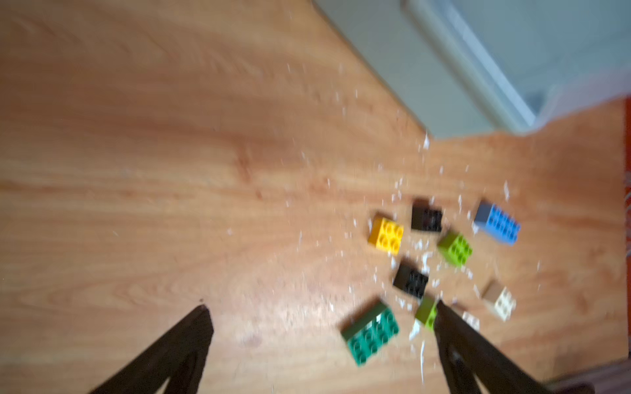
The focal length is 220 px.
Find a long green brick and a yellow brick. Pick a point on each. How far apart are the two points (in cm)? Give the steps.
Long green brick: pixel (371, 331), depth ≈ 25.5 cm
Yellow brick: pixel (386, 234), depth ≈ 26.9 cm
Gap across the image ≈ 10.5 cm
Depth gap = 26.9 − 25.5 = 1.4 cm
Distance = √(gap across the image² + depth gap²) = √(10.5² + 1.4²) = 10.6 cm
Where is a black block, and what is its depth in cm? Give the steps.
Position in the image: (426, 218)
Edges: (412, 218), (441, 220)
Apparent size = √((441 − 412)² + (220 − 218)²) = 29 px
Actual size ≈ 3.7 cm
Distance from the camera = focal length × actual size / apparent size = 220 × 3.7 / 29 = 28.1 cm
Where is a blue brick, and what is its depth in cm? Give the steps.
Position in the image: (500, 226)
Edges: (478, 209), (517, 237)
Apparent size = √((517 − 478)² + (237 − 209)²) = 48 px
Actual size ≈ 7.0 cm
Distance from the camera = focal length × actual size / apparent size = 220 × 7.0 / 48 = 32.1 cm
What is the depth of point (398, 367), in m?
0.288
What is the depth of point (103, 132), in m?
0.199
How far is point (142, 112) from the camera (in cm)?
20.9
